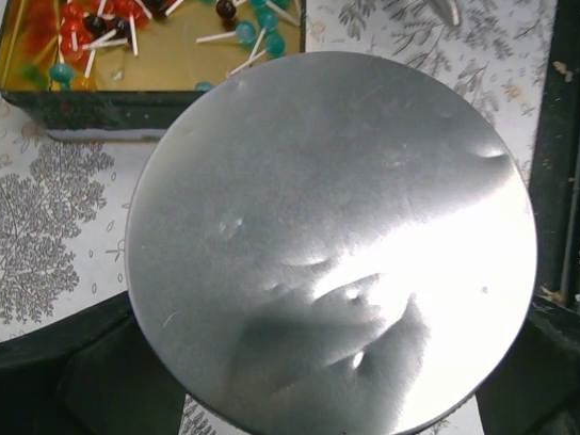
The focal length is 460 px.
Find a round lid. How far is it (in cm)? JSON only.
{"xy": [329, 244], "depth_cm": 8.8}
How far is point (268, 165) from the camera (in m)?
0.094
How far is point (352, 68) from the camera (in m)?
0.104
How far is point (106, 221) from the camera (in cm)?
28.0
